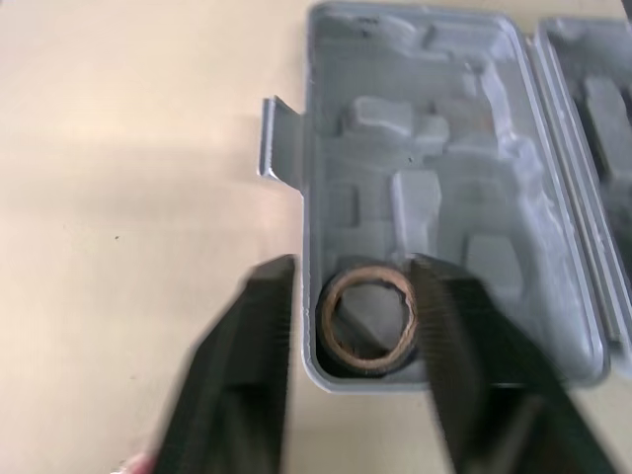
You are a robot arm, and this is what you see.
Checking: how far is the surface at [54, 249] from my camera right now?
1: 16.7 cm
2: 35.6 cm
1
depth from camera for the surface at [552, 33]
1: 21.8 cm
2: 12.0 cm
1
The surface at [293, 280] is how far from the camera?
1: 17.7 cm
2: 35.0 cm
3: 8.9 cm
3
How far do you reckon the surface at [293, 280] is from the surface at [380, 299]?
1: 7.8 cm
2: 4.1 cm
1
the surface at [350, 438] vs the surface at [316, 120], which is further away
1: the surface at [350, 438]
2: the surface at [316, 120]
2
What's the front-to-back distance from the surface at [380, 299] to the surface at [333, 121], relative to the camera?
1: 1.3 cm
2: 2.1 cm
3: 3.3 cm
3
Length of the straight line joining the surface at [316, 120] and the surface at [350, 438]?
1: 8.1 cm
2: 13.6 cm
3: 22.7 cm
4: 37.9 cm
2
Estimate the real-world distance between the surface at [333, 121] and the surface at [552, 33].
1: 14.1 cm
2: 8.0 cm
1
